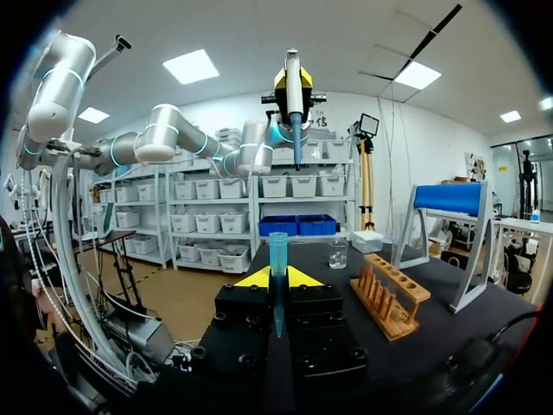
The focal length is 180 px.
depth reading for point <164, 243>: 2.30 meters
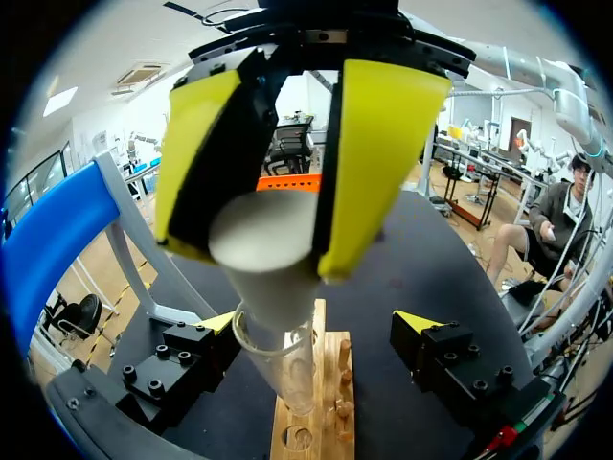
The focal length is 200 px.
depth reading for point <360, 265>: 0.36 meters
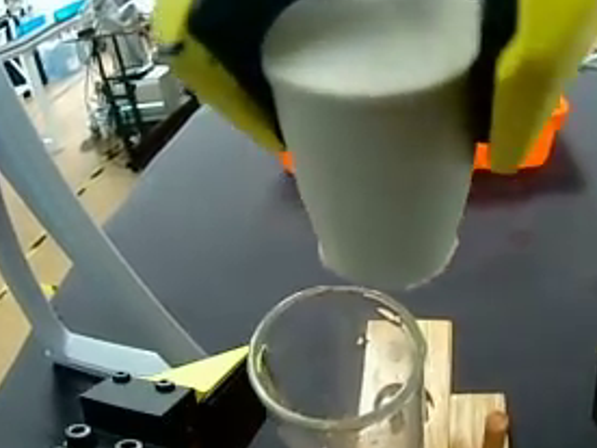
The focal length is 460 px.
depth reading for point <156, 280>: 0.39 meters
